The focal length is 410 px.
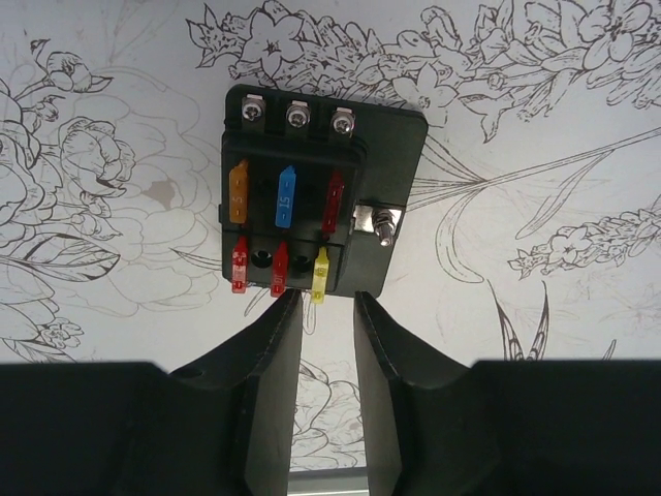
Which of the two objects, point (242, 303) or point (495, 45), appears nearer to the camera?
point (495, 45)

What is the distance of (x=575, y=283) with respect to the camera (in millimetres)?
187

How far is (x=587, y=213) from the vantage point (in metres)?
0.17

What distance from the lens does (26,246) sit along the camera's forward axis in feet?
0.58

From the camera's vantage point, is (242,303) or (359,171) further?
(242,303)

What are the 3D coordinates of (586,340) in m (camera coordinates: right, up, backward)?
(0.133, -0.047, -0.209)

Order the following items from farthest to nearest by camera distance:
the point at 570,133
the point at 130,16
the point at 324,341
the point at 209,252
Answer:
the point at 324,341 → the point at 209,252 → the point at 570,133 → the point at 130,16

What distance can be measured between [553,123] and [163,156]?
5.68 inches

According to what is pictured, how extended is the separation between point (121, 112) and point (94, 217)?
50 mm

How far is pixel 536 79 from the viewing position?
0.14 meters

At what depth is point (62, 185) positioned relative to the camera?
16.1cm

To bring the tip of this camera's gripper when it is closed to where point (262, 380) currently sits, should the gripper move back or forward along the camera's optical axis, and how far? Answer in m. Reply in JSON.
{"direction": "back", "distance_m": 0.082}

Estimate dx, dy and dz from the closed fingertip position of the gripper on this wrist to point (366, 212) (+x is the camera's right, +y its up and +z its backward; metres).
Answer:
(0.020, 0.033, -0.010)

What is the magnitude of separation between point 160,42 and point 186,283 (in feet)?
0.34

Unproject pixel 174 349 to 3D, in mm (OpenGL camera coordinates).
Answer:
(-84, -54, -216)

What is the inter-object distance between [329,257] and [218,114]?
0.215ft

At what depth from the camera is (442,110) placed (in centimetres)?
14.2

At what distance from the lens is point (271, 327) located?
0.10 meters

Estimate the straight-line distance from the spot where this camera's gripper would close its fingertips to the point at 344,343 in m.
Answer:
0.07

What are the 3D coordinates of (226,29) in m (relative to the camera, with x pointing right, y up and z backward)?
(-0.033, 0.070, -0.129)

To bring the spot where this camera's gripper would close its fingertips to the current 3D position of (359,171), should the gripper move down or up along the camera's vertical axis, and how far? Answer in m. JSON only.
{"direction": "up", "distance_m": 0.044}

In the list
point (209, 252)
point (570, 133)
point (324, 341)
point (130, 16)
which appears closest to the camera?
point (130, 16)

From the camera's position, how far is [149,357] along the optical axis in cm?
22.0

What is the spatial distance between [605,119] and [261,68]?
0.403 ft

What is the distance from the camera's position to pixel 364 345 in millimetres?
111

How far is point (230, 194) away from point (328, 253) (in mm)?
42

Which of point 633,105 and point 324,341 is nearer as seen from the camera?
point 633,105
